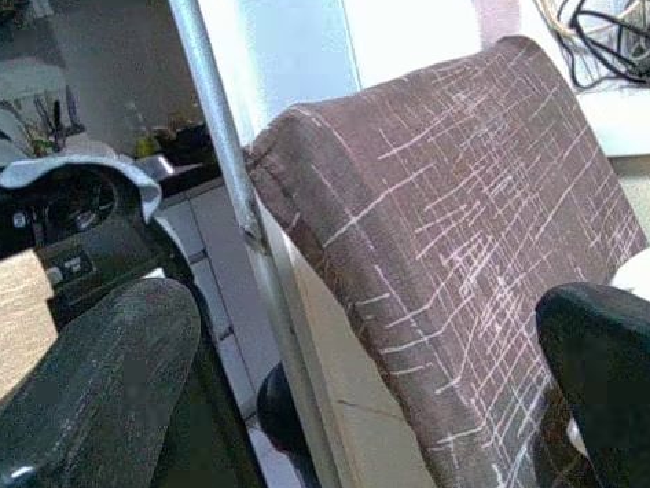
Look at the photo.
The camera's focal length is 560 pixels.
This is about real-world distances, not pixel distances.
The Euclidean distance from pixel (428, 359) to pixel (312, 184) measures 11.1 centimeters.
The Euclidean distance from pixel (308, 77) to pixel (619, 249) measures 30.1 centimeters.
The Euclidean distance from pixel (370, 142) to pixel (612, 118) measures 33.4 centimeters.
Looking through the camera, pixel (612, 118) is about 52.9 centimeters away.
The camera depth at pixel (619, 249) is 47.2 centimeters.
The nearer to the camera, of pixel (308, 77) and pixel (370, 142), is pixel (370, 142).
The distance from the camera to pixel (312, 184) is 29.7 centimeters.
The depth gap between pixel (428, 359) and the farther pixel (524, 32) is 29.4 centimeters.
